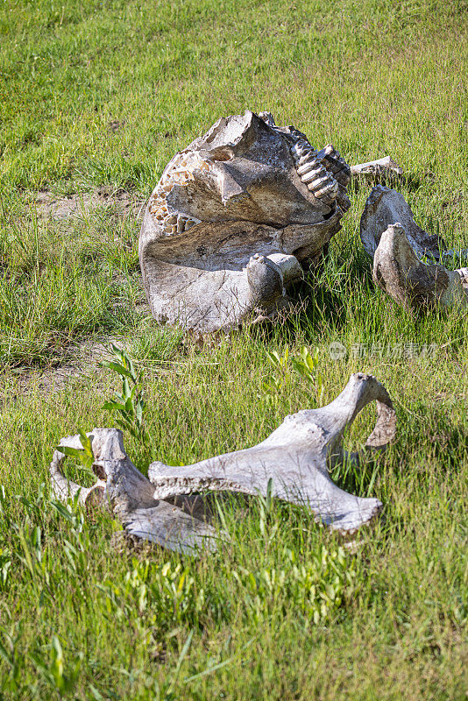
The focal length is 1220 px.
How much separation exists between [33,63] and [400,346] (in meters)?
13.4

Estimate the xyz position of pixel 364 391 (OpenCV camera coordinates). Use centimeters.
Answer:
(55, 17, 518)

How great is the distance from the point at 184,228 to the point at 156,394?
5.06 feet

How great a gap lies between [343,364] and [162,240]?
1.87 metres

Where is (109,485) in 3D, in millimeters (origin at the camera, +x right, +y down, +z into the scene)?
(-481, 525, 4738)

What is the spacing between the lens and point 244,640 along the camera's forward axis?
394 centimetres

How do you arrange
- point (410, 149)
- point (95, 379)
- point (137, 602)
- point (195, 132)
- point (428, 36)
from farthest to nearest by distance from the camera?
point (428, 36), point (195, 132), point (410, 149), point (95, 379), point (137, 602)

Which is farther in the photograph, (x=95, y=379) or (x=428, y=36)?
(x=428, y=36)

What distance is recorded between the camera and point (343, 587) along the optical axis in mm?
4133

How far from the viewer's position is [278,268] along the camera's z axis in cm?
748

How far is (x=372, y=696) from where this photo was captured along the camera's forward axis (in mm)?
3439

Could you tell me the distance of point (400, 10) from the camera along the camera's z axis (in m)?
19.0

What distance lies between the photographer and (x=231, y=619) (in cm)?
418

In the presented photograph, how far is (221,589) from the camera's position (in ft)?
14.1

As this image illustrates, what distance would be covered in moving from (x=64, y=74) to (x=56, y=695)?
16.1m

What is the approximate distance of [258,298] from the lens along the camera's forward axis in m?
7.48

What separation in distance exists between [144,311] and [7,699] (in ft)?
20.2

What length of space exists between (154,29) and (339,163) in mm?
13761

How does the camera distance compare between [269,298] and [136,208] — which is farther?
[136,208]

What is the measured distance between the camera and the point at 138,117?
15.5 meters

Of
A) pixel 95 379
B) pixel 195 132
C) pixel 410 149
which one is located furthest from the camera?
pixel 195 132

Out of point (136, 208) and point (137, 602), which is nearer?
point (137, 602)

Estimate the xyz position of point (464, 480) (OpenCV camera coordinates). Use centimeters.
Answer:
(95, 54, 504)
